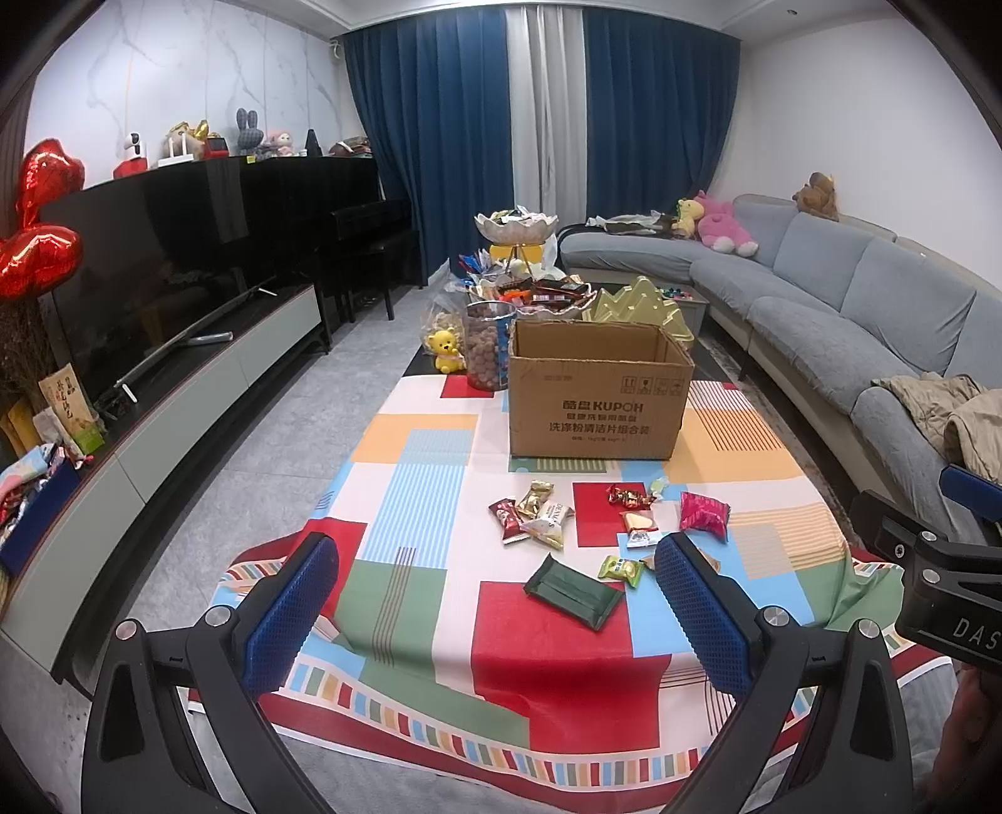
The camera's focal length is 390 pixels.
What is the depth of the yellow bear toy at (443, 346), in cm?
78.0
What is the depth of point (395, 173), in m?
2.436
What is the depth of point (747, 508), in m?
0.426
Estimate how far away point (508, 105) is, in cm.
204.7
